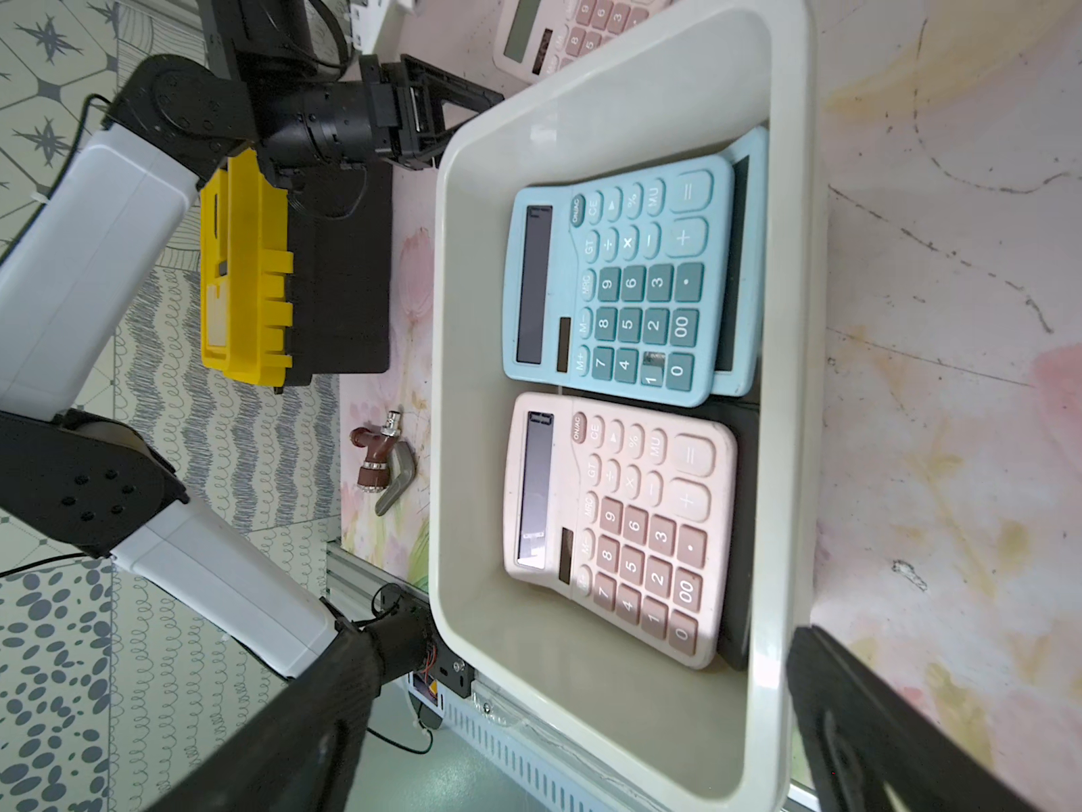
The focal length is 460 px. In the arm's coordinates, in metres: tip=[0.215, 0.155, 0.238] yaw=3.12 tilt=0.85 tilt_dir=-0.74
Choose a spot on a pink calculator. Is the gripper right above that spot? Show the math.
Pink calculator: at (620, 478)
Going straight down, the gripper lands at: (832, 506)
Error right in the picture ≈ -0.090 m
Error up in the picture ≈ 0.016 m
Picture right, in the arm's axes = (cos(yaw), sin(yaw)) = (cos(3.12), sin(3.12)) = (-1.000, 0.022)
Picture up, in the arm's axes = (-sin(yaw), cos(yaw)) = (-0.022, -1.000)
Move = error right × picture right + error up × picture up = -0.090 × (-1.000, 0.022) + 0.016 × (-0.022, -1.000) = (0.090, -0.018) m
Target = tip + move = (0.215, 0.155) + (0.090, -0.018) = (0.305, 0.137) m
Length of the move = √(0.090² + (-0.018)²) = 0.092 m
Lined up (within 0.02 m)? 0.092 ≥ 0.02, so no
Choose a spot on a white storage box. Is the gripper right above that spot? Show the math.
White storage box: at (711, 72)
Going straight down, the gripper lands at: (832, 506)
Error right in the picture ≈ -0.015 m
Error up in the picture ≈ 0.184 m
Picture right, in the arm's axes = (cos(yaw), sin(yaw)) = (cos(3.12), sin(3.12)) = (-1.000, 0.022)
Picture up, in the arm's axes = (-sin(yaw), cos(yaw)) = (-0.022, -1.000)
Move = error right × picture right + error up × picture up = -0.015 × (-1.000, 0.022) + 0.184 × (-0.022, -1.000) = (0.011, -0.184) m
Target = tip + move = (0.215, 0.155) + (0.011, -0.184) = (0.226, -0.029) m
Length of the move = √(0.011² + (-0.184)²) = 0.184 m
Lined up (within 0.02 m)? 0.184 ≥ 0.02, so no
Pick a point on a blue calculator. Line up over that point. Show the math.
Blue calculator: at (633, 252)
Going straight down, the gripper lands at: (832, 506)
Error right in the picture ≈ -0.077 m
Error up in the picture ≈ 0.135 m
Picture right, in the arm's axes = (cos(yaw), sin(yaw)) = (cos(3.12), sin(3.12)) = (-1.000, 0.022)
Picture up, in the arm's axes = (-sin(yaw), cos(yaw)) = (-0.022, -1.000)
Move = error right × picture right + error up × picture up = -0.077 × (-1.000, 0.022) + 0.135 × (-0.022, -1.000) = (0.074, -0.137) m
Target = tip + move = (0.215, 0.155) + (0.074, -0.137) = (0.289, 0.018) m
Length of the move = √(0.074² + (-0.137)²) = 0.156 m
Already lined up (within 0.02 m)? 0.156 ≥ 0.02, so no
